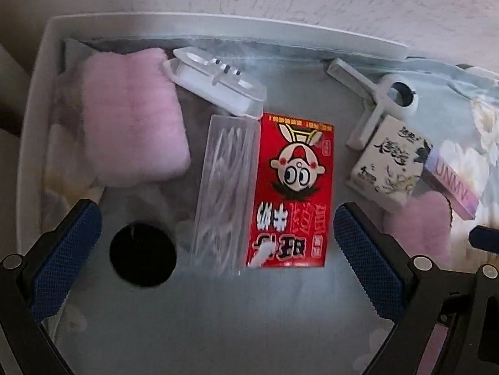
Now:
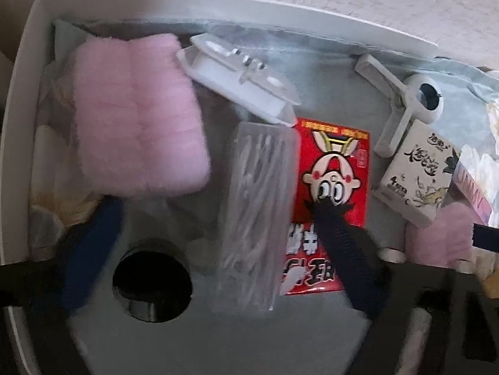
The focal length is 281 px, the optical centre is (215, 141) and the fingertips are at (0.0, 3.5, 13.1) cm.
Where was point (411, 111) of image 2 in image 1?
[382, 107]
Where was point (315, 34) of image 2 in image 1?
[284, 43]
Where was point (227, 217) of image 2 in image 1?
[203, 196]
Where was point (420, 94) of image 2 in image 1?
[394, 92]
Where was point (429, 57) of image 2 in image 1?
[400, 57]
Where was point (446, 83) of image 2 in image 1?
[423, 82]
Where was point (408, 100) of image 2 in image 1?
[379, 98]
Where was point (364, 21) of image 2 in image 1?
[328, 28]
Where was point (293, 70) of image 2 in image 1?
[267, 75]
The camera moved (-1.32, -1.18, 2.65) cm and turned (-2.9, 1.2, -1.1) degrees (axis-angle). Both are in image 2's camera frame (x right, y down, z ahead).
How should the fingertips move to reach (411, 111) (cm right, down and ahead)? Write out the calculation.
Match in image 1: (382, 107)
Lens distortion: too large to triangulate
Depth ≈ 14.3 cm
Right of the camera ≈ 12.2 cm
Down from the camera ≈ -1.9 cm
Offset = (right, down, depth) - fingertips = (12.2, -1.9, 14.3) - (0.0, 3.5, 13.1) = (12.2, -5.4, 1.2) cm
Would closing now pinch that exact spot? no
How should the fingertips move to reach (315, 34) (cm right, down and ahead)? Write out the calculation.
Match in image 1: (284, 43)
Lens distortion: too large to triangulate
Depth ≈ 14.3 cm
Right of the camera ≈ 5.6 cm
Down from the camera ≈ -6.0 cm
Offset = (right, down, depth) - fingertips = (5.6, -6.0, 14.3) - (0.0, 3.5, 13.1) = (5.6, -9.5, 1.2) cm
Would closing now pinch that exact spot? no
